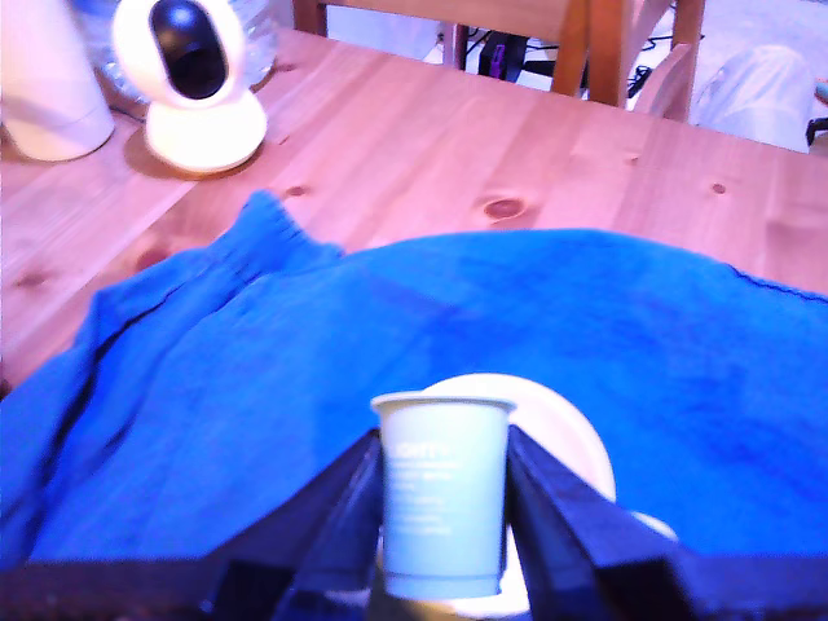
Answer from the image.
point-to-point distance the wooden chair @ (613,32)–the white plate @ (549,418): 40.7 centimeters.
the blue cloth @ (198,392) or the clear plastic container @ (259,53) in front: The blue cloth.
